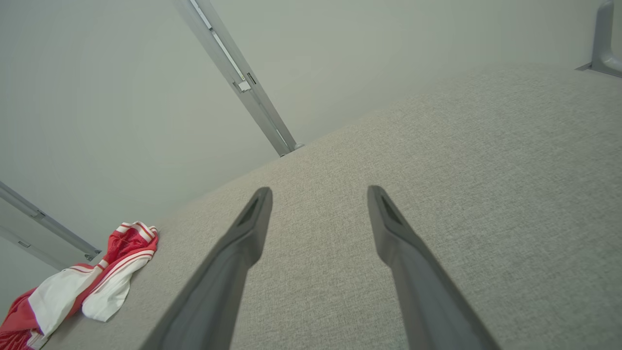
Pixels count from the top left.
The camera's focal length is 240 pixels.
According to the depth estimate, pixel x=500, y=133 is 25.2 centimeters from the camera.
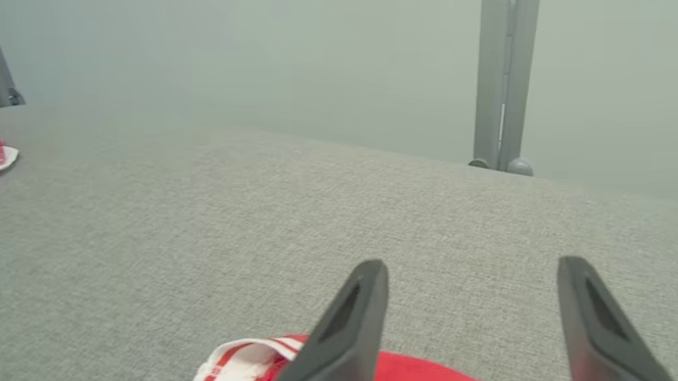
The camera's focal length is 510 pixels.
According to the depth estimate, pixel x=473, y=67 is 66.8 centimeters from the camera.
